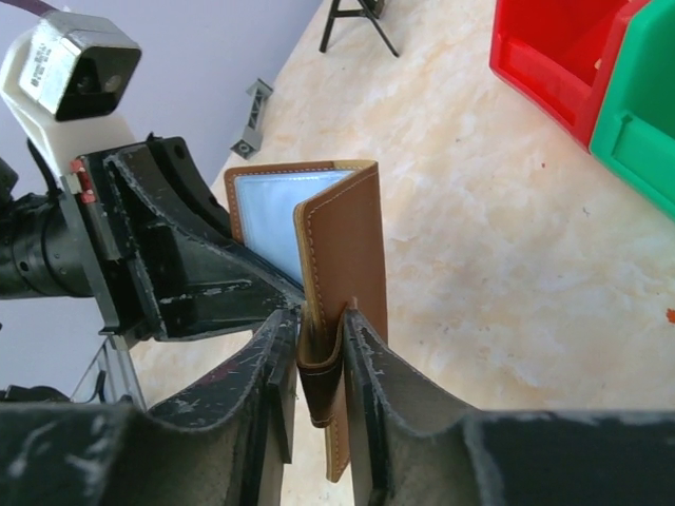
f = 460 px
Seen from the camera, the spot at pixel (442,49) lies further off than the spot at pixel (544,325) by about 7.3 in.
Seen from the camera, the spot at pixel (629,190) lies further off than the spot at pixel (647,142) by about 1.7 in.
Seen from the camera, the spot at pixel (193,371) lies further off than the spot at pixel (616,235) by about 10.4 in.
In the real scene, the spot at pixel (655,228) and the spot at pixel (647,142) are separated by 2.0 in, point to point.
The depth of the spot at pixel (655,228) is 8.9 in.
